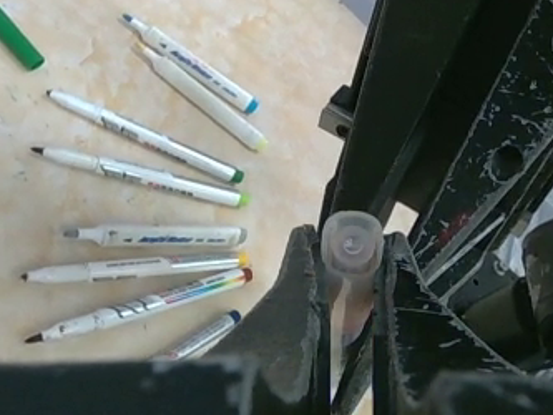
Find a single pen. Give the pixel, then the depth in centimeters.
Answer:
(349, 243), 12.6 centimeters

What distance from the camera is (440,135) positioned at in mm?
165

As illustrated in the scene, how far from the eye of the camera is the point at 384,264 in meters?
0.120

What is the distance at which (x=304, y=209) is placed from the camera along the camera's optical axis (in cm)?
47.2

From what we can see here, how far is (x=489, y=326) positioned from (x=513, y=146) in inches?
12.90

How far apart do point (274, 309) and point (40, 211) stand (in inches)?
11.25

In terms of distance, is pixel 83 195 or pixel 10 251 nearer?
pixel 10 251

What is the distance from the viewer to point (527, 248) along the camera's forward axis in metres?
0.434

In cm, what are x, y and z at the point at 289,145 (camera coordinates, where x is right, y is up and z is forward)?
(1.1, 4.8, 49.6)

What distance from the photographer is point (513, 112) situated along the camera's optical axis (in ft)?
0.490

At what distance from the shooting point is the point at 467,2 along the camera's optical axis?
145 mm

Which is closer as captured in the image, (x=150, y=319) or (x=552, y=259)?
(x=150, y=319)

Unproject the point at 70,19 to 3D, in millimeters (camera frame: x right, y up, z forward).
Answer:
(-132, 122, 429)

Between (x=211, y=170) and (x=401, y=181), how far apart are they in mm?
269

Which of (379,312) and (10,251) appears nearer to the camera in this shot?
(379,312)

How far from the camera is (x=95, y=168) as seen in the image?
1.254 feet

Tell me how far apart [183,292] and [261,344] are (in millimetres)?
291

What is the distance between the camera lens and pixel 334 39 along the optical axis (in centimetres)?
60.5
